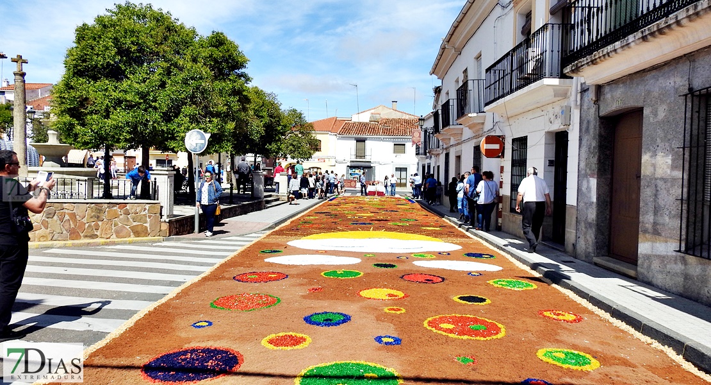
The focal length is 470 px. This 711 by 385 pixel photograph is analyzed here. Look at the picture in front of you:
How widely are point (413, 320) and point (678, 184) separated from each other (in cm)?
433

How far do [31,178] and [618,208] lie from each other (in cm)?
1329

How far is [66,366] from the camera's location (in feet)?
12.6

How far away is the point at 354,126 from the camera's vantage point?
61.0 m

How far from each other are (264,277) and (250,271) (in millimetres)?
554

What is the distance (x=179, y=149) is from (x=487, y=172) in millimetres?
10370

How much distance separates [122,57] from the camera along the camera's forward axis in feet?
50.6

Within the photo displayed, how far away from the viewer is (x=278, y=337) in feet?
14.9

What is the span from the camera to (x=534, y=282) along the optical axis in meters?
7.43

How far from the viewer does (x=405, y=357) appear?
4.09 metres

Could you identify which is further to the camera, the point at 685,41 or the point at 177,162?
the point at 177,162

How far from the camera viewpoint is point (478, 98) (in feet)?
58.1

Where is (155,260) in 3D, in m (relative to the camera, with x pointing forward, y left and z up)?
(8.72, 3.71, -1.26)

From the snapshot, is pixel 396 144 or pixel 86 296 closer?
pixel 86 296

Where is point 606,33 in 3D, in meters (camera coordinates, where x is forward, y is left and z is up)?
(8.46, -4.53, 2.87)

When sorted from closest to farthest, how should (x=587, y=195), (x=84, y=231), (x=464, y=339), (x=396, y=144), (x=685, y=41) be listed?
(x=464, y=339) → (x=685, y=41) → (x=587, y=195) → (x=84, y=231) → (x=396, y=144)

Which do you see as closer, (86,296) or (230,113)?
(86,296)

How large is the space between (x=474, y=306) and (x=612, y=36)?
5.68 m

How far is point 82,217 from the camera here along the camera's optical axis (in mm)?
10602

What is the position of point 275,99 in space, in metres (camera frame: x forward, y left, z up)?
(33.09, 5.62, 6.53)

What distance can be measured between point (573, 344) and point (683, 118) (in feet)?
12.7

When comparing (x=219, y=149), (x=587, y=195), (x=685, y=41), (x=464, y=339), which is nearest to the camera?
(x=464, y=339)

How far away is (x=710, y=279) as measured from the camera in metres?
5.74
